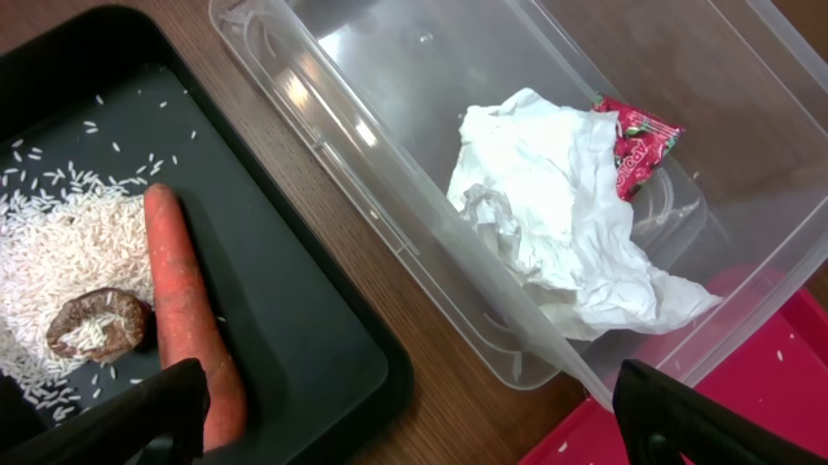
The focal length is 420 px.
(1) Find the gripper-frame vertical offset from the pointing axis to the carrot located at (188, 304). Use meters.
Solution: 0.057 down
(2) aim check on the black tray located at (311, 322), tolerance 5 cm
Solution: No
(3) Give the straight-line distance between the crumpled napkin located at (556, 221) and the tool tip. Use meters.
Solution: 0.144
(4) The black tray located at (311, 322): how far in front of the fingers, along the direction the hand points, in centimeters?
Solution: 13.2
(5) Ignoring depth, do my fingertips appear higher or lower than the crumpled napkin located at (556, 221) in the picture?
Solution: Lower
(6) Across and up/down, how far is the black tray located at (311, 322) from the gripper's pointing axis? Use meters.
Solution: 0.061 to the left / 0.086 down
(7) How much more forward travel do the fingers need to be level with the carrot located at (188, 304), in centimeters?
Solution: 10.9
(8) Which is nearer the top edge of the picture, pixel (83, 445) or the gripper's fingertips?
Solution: The gripper's fingertips
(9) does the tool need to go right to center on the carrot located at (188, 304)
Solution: No
